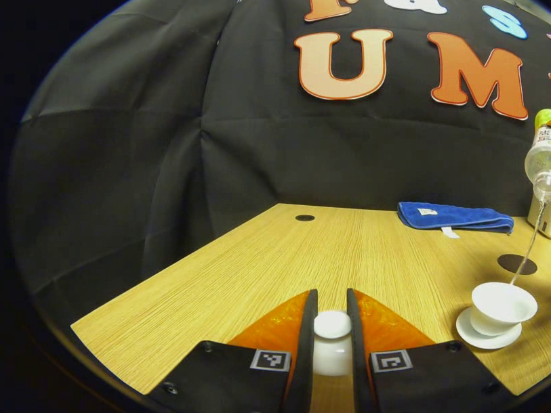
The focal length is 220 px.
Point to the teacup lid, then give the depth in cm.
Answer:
(332, 343), 8.5 cm

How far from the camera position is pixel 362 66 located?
499 mm

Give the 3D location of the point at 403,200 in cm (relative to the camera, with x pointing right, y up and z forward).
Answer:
(41.1, 2.1, 61.3)

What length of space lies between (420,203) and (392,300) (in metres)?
0.49

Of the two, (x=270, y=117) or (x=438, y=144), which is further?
(x=270, y=117)

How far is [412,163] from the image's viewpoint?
55.2cm

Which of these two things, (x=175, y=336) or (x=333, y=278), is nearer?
(x=175, y=336)

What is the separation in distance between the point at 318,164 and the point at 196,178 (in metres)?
0.41

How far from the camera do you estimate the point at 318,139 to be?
2.099 ft

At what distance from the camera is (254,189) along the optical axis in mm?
761

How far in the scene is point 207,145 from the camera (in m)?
0.71

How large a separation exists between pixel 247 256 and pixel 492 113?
806 millimetres

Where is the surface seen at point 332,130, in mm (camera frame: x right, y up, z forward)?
(166, 269, 614)

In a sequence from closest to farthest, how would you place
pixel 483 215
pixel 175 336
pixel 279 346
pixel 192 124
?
pixel 279 346, pixel 175 336, pixel 483 215, pixel 192 124

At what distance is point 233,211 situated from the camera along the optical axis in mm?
787

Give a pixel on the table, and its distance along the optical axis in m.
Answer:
(275,259), 0.392 m

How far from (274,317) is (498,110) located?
0.78 metres

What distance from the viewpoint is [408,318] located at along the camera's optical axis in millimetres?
195

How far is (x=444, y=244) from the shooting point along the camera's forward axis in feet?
1.25
